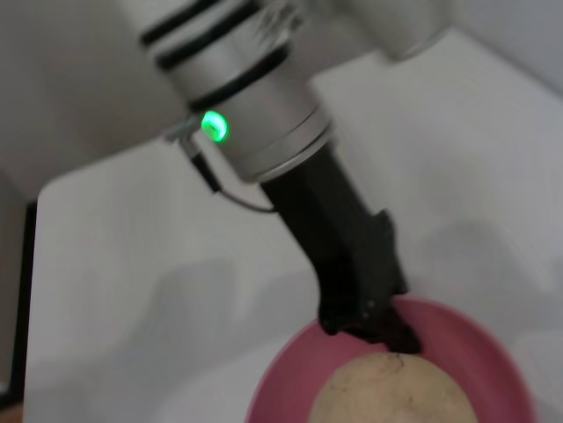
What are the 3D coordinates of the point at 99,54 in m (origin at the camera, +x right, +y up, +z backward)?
(-0.347, 0.293, -0.995)

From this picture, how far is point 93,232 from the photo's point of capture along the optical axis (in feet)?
1.956

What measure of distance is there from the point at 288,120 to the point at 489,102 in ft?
1.245

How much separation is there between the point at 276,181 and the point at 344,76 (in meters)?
0.435

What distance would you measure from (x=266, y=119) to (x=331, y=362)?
204 mm

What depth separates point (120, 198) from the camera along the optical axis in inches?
24.59

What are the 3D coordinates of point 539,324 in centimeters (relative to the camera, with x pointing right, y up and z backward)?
(18.2, -8.1, -38.8)

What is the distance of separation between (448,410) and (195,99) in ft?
0.831

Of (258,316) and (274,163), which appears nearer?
(274,163)

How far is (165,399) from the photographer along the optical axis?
0.434 m

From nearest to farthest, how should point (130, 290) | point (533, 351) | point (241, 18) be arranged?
point (241, 18), point (533, 351), point (130, 290)

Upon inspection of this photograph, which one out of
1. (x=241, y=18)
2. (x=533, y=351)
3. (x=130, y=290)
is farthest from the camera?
(x=130, y=290)

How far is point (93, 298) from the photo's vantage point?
530mm

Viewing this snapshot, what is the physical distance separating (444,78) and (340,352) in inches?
14.38

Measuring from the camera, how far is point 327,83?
0.662 m

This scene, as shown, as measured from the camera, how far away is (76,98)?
1.048 m

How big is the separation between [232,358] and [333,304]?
17.3cm

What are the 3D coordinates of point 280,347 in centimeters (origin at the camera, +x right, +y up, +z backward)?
(-0.6, -11.0, -43.6)

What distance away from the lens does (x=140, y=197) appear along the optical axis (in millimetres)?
617

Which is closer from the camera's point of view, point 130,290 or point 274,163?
point 274,163

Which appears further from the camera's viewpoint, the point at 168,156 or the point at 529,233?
the point at 168,156

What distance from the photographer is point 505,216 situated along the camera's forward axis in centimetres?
45.7

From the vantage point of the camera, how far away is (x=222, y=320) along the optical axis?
18.52 inches
